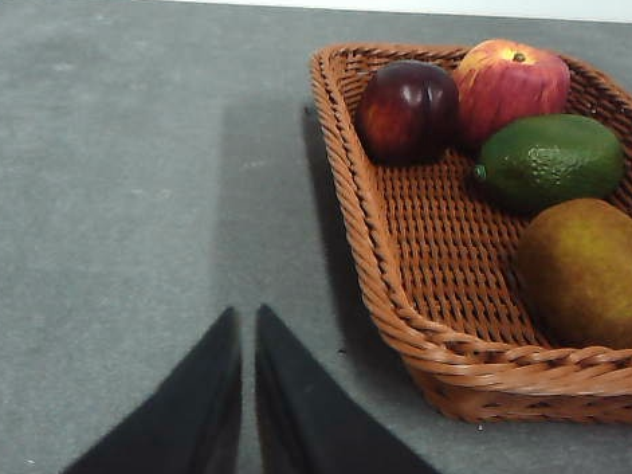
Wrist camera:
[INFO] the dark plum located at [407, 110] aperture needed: 63 millimeters
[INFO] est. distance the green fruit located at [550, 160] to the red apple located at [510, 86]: 61 millimeters
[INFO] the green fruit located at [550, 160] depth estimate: 326 millimeters
